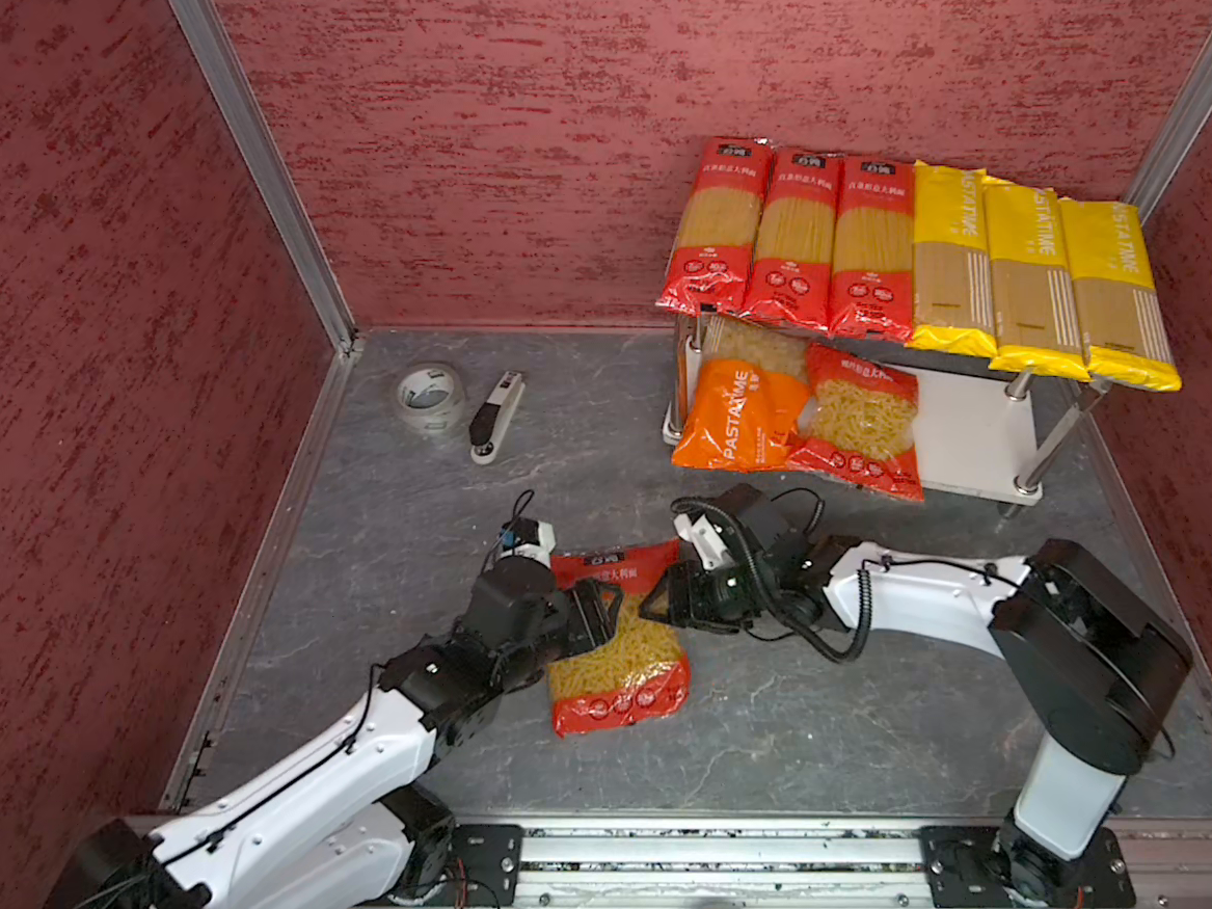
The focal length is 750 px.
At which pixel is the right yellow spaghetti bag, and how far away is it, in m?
(1122, 322), 0.736 m
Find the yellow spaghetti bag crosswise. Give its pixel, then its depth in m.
(954, 273), 0.780 m
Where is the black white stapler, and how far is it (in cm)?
(490, 420), 106.5 cm
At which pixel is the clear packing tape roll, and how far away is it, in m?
(430, 395), 1.142 m
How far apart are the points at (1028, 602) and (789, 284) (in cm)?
38.3
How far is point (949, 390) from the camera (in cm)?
107.9
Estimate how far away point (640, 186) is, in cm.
104.7
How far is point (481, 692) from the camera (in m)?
0.613
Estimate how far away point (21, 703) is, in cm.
65.2
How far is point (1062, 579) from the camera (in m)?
0.534
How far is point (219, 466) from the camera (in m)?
0.944
